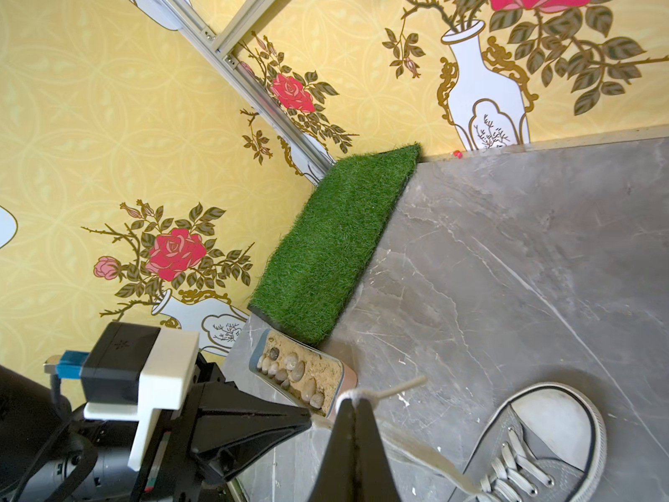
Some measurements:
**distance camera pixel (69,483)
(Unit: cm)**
Estimated at 19.8cm.

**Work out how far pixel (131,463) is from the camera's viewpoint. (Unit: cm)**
Roughly 18.5cm from the viewpoint.

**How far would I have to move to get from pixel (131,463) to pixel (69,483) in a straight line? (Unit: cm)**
About 5.4cm.

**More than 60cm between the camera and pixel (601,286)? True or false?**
False

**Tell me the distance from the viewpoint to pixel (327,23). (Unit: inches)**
Somewhere near 19.7in.

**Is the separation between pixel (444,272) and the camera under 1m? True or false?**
True

